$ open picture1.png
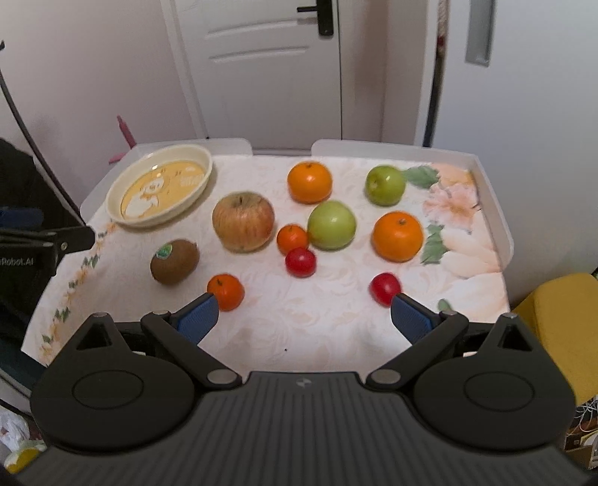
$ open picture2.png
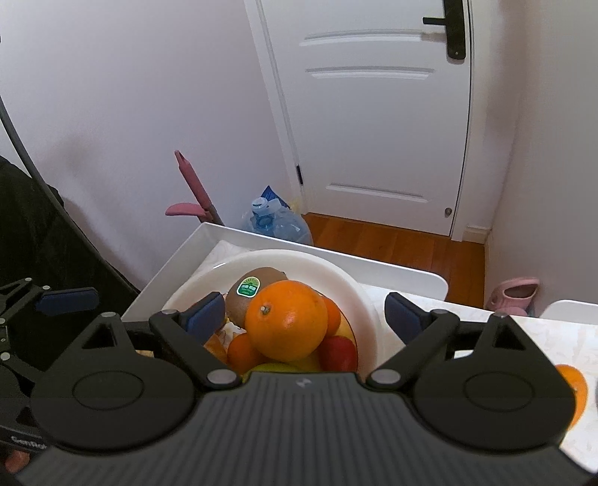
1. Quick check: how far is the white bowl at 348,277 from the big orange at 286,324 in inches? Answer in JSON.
{"result_in": 3.2}
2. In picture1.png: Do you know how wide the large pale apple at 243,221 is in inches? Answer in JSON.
{"result_in": 2.7}
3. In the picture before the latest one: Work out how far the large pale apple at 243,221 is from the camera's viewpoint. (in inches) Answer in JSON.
{"result_in": 11.2}
